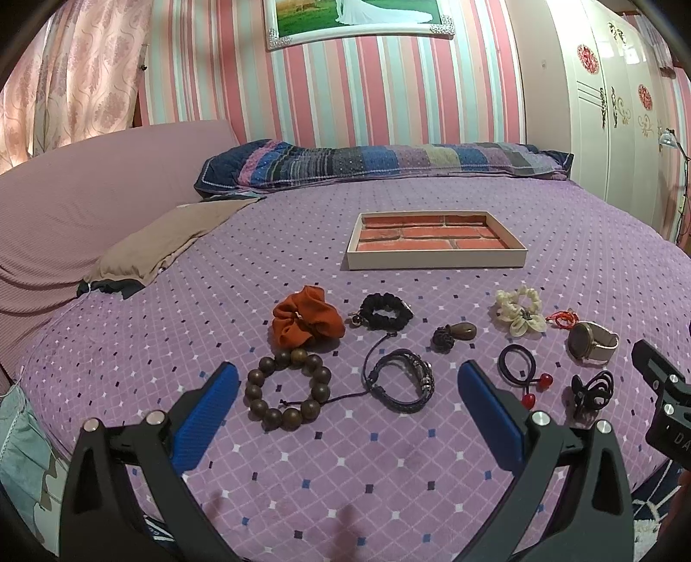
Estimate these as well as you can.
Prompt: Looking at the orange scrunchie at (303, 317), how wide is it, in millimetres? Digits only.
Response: 54

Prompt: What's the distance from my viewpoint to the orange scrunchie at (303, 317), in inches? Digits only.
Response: 11.7

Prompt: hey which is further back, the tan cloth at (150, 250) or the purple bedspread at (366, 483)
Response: tan cloth

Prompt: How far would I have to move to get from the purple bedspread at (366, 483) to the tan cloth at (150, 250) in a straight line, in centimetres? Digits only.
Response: 81.7

